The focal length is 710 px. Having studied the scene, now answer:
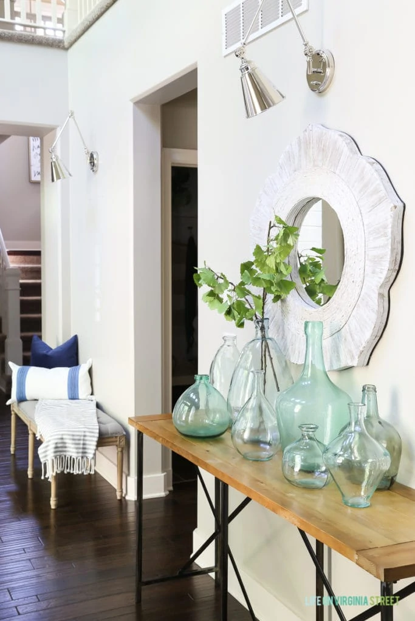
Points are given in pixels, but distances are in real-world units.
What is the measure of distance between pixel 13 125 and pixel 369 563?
460cm

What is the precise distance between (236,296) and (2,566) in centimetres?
172

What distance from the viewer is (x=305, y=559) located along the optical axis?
8.09 ft

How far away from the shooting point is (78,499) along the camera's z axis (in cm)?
423

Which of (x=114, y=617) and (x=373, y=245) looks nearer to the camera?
(x=373, y=245)

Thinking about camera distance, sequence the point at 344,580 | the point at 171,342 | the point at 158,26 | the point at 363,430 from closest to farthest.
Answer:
the point at 363,430, the point at 344,580, the point at 158,26, the point at 171,342

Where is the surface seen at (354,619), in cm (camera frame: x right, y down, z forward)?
(36, 75, 172)

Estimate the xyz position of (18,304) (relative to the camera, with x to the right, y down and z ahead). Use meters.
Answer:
(-1.96, -0.06, 7.38)

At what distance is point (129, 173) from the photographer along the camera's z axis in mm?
4172

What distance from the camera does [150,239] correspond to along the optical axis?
420 cm

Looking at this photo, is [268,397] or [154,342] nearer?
[268,397]

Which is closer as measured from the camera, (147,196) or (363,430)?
(363,430)

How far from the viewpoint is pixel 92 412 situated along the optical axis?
14.6ft

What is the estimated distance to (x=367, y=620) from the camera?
2.07 meters

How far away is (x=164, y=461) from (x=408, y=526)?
115 inches

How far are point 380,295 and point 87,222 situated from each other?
324 cm

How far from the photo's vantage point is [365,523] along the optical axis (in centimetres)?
169

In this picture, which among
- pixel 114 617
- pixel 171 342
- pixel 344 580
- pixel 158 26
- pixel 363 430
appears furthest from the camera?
pixel 171 342

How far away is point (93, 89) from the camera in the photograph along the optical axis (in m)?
4.77

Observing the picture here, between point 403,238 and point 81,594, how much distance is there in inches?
80.3

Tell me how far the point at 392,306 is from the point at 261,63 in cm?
118

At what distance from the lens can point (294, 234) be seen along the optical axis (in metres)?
2.34

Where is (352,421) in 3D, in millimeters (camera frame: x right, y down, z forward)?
(378, 289, 1846)
